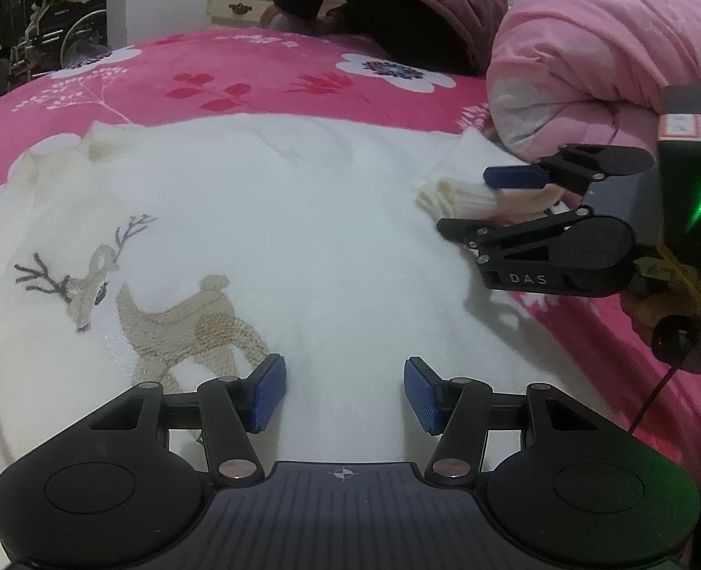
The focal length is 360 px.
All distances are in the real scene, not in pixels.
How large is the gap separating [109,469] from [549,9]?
0.474 metres

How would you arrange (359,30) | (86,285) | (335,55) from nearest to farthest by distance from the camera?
(86,285)
(335,55)
(359,30)

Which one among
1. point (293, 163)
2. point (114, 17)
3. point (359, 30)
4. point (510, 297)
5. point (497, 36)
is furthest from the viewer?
point (114, 17)

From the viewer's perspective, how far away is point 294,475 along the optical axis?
0.062m

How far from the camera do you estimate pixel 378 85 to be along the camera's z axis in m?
0.523

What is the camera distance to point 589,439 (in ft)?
0.207

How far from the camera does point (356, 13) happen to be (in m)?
0.672

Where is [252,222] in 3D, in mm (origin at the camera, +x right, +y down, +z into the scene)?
(-63, -41, 228)

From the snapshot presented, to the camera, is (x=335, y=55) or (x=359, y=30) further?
(x=359, y=30)

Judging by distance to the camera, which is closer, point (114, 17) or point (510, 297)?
point (510, 297)

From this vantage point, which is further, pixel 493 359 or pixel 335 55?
pixel 335 55

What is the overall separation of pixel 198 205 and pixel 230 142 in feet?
0.287

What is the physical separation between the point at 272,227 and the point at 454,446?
0.188m

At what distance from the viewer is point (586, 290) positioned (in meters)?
0.148

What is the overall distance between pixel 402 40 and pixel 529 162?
50.4cm

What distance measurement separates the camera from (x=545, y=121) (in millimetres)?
328

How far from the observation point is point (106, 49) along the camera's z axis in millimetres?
1181

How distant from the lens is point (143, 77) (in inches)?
17.24

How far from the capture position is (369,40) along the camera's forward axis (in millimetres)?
797

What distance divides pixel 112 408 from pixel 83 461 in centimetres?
2.4

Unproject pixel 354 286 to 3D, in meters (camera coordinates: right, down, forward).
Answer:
(0.002, 0.001, 0.206)

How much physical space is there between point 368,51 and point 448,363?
2.564 ft

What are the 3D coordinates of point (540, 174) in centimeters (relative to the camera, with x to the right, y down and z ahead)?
(13.1, -7.6, 21.7)
